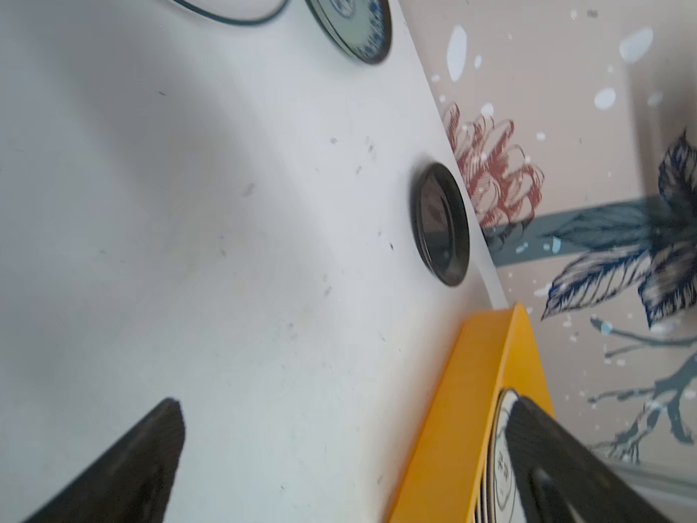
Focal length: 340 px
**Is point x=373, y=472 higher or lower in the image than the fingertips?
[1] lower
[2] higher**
[1]

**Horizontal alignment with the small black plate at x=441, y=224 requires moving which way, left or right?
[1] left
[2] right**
[2]

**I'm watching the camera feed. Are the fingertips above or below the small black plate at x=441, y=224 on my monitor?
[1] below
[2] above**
[1]

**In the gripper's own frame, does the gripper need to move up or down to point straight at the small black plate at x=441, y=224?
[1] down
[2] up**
[1]

